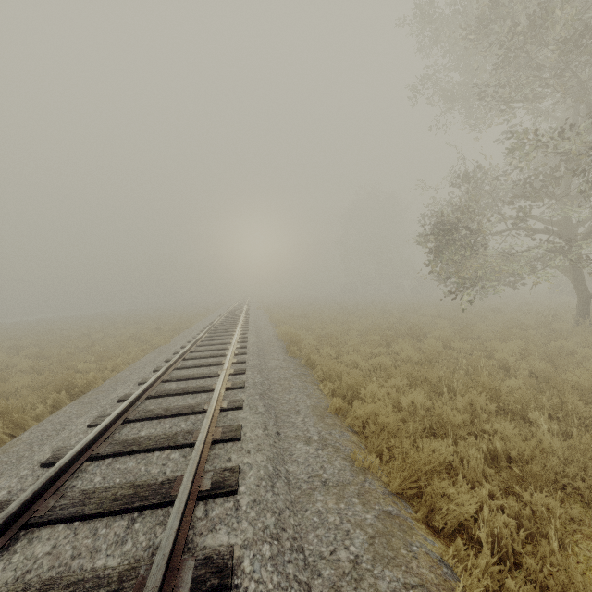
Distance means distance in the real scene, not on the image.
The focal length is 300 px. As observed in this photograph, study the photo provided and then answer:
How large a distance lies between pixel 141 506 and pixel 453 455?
408 cm

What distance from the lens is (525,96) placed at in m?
10.2

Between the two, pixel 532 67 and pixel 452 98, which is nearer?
pixel 532 67

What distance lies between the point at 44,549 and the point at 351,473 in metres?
3.01

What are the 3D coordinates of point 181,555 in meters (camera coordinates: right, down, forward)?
(-0.89, 2.02, 2.30)

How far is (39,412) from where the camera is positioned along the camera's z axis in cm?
656

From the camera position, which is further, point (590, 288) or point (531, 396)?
point (590, 288)

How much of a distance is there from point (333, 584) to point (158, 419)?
12.4 feet

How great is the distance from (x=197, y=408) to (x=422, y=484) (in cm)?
368

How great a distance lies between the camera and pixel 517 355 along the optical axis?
869 cm

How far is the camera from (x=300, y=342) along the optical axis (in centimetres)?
1055

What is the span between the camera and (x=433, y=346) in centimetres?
946

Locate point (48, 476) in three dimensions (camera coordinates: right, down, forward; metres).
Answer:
(-2.64, 1.93, 3.16)

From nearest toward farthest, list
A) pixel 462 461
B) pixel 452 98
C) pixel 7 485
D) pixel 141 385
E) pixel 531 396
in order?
pixel 7 485, pixel 462 461, pixel 531 396, pixel 141 385, pixel 452 98

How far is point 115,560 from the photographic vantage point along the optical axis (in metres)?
2.38

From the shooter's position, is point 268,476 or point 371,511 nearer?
point 371,511

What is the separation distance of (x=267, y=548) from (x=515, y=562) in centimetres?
246

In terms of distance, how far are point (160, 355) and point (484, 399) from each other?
10.0m

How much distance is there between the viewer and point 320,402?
5.87 metres

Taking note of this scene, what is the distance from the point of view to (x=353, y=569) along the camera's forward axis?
92.0 inches

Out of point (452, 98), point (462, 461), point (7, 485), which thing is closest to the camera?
point (7, 485)

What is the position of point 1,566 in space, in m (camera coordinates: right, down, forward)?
(-2.37, 2.17, 2.38)
